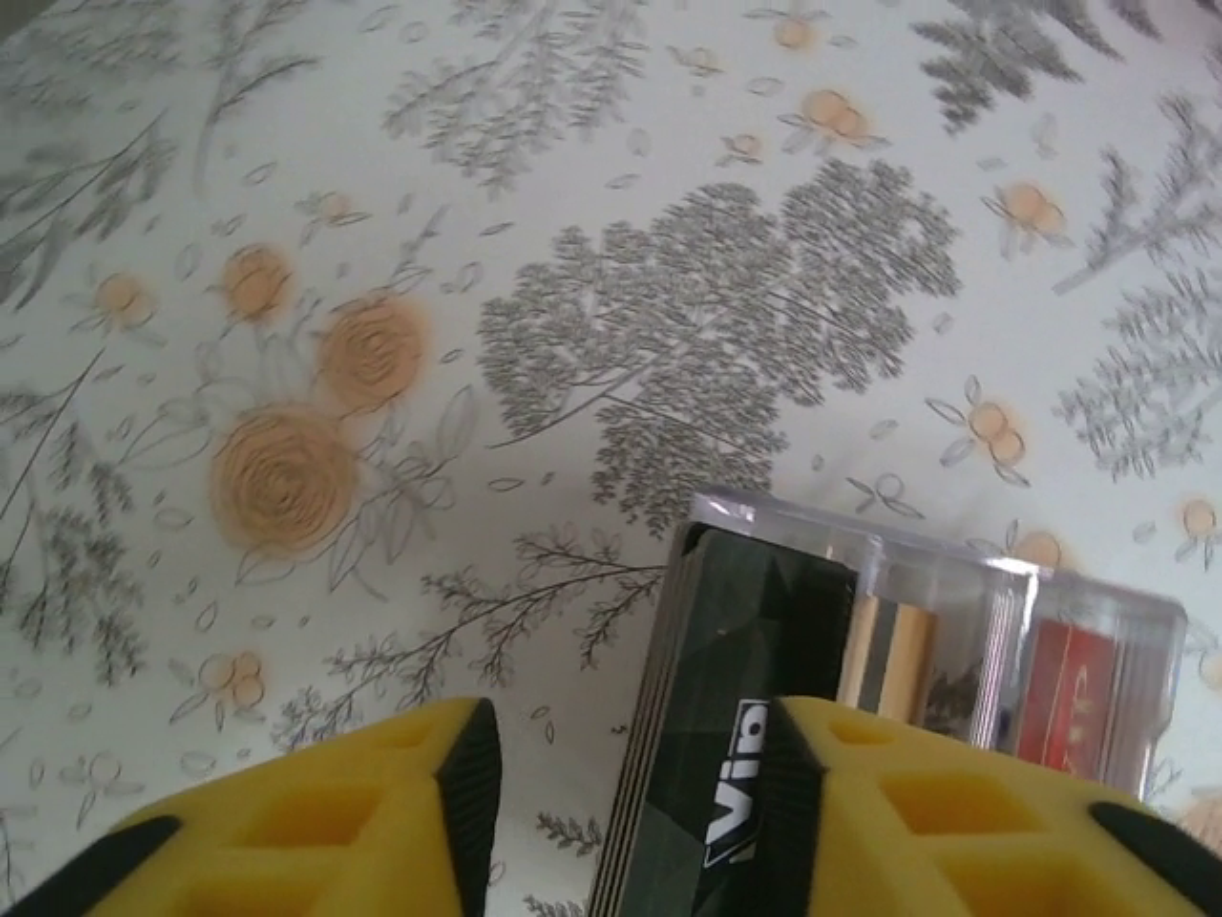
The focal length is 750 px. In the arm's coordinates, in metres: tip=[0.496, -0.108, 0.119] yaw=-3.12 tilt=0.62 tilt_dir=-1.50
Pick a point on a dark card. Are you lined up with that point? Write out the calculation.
Dark card: at (736, 669)
Spot straight below the gripper: (637, 698)
Offset right in the picture: about 0.017 m
Offset up in the picture: about 0.003 m
Picture right, in the arm's axes = (cos(yaw), sin(yaw)) = (cos(-3.12), sin(-3.12)) = (-1.000, -0.022)
Picture up, in the arm's axes = (-sin(yaw), cos(yaw)) = (0.022, -1.000)
Move = offset right * picture right + offset up * picture up = 0.017 * (-1.000, -0.022) + 0.003 * (0.022, -1.000) = (-0.017, -0.003) m
Goal = tip + move = (0.496, -0.108) + (-0.017, -0.003) = (0.479, -0.111) m
Length of the move = sqrt((-0.017)^2 + (-0.003)^2) = 0.017 m
Lined up (within 0.02 m)? 0.017 < 0.02, so yes
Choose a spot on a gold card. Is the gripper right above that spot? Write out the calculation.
Gold card: at (888, 656)
Spot straight below the gripper: (637, 698)
Offset right in the picture: about 0.046 m
Offset up in the picture: about 0.004 m
Picture right, in the arm's axes = (cos(yaw), sin(yaw)) = (cos(-3.12), sin(-3.12)) = (-1.000, -0.022)
Picture up, in the arm's axes = (-sin(yaw), cos(yaw)) = (0.022, -1.000)
Move = offset right * picture right + offset up * picture up = 0.046 * (-1.000, -0.022) + 0.004 * (0.022, -1.000) = (-0.046, -0.005) m
Goal = tip + move = (0.496, -0.108) + (-0.046, -0.005) = (0.450, -0.113) m
Length of the move = sqrt((-0.046)^2 + (-0.005)^2) = 0.046 m
Lined up (within 0.02 m)? 0.046 >= 0.02, so no
